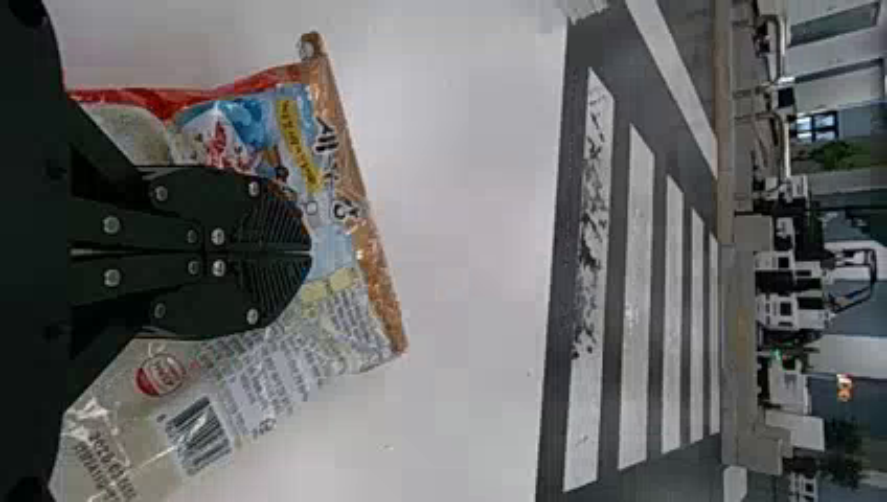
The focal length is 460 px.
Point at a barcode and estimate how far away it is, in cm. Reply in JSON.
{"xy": [195, 431], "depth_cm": 21.0}
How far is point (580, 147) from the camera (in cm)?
242.9
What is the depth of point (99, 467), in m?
0.185
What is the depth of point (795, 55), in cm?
1153.4
